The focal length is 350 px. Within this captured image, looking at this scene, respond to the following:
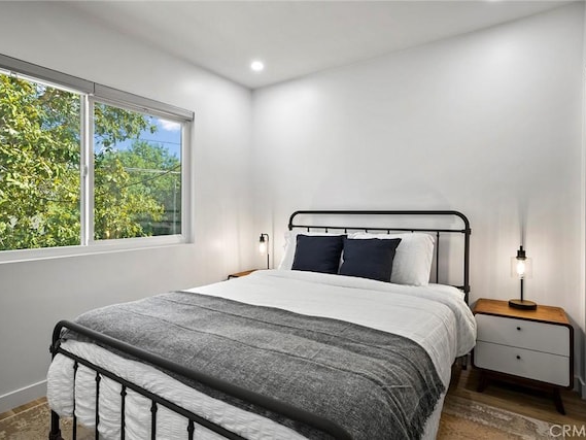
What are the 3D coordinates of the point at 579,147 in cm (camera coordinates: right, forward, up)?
(200, 253, 50)

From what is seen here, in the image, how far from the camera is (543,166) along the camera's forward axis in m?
2.64

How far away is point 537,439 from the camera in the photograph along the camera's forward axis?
76.5 inches

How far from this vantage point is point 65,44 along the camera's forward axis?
8.17 feet

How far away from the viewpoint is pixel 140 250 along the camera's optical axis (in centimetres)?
300

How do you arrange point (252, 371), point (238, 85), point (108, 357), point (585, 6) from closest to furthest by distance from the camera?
point (252, 371) < point (108, 357) < point (585, 6) < point (238, 85)

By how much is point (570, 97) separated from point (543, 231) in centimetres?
96

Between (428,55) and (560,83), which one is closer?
(560,83)

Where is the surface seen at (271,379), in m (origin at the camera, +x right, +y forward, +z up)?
(-0.07, 1.18, -0.53)

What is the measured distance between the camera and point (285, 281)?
9.05 feet

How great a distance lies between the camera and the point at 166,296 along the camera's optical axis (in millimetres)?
2238

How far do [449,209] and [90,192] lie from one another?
2903mm

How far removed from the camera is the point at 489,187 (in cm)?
283

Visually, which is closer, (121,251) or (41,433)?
(41,433)

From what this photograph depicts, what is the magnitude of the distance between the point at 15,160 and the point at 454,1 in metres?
3.20

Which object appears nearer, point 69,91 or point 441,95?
point 69,91

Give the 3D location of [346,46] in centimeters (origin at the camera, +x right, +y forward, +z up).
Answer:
(47, 315, 153)

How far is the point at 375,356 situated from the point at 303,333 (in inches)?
13.7

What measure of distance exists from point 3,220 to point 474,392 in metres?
3.38

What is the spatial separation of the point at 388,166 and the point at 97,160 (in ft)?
8.20

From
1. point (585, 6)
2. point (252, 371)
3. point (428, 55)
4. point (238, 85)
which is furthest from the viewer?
point (238, 85)

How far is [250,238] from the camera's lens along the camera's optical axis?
4180mm

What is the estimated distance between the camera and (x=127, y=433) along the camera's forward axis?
1376mm
